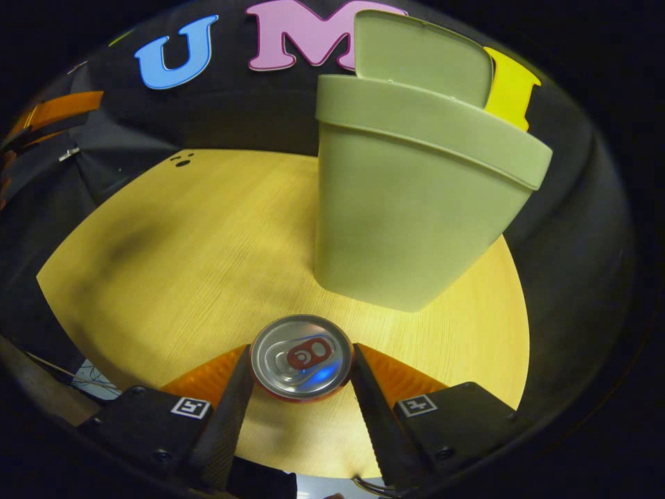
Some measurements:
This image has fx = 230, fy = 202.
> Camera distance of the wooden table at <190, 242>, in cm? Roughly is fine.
Roughly 33 cm from the viewpoint.
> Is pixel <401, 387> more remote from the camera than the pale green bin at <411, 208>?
No.
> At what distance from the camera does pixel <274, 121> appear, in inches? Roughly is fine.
Pixel <274, 121> sits about 20 in away.
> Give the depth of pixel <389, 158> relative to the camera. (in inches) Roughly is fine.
About 5 in from the camera.
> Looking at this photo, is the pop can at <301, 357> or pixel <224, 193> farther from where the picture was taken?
It would be pixel <224, 193>.
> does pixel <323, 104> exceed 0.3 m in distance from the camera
No.
